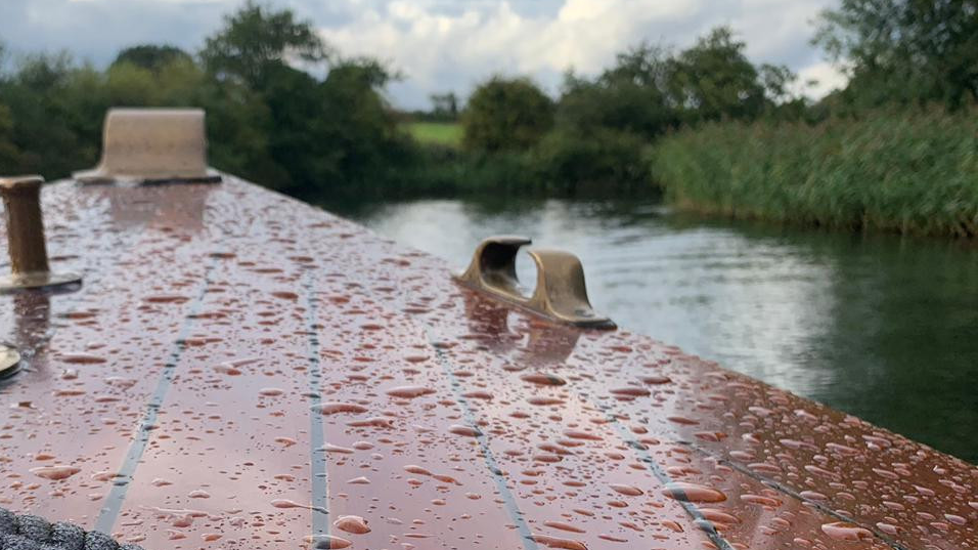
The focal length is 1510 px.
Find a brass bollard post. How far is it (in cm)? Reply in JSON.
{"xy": [26, 241], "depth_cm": 110.3}
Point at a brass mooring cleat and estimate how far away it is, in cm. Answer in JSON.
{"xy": [548, 282], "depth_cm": 100.1}
